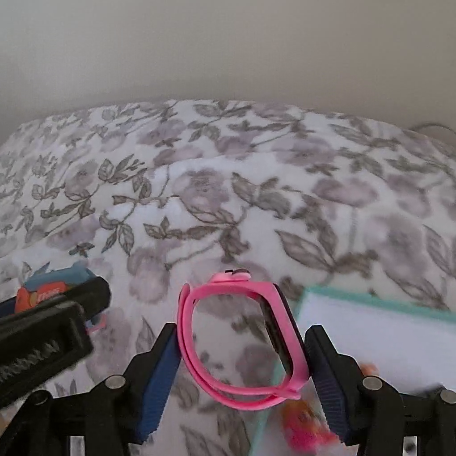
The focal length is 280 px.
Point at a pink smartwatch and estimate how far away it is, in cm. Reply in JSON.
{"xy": [281, 328], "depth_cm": 10.7}
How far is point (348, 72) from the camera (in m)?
0.306
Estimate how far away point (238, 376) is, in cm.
20.3
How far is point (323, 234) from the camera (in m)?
0.251
